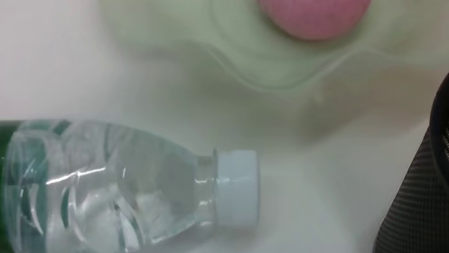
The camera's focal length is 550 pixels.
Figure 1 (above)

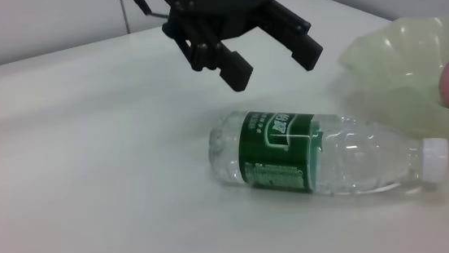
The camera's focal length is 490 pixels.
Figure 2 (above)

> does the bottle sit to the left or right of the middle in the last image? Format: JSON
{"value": "right"}
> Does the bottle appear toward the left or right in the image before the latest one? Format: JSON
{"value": "left"}
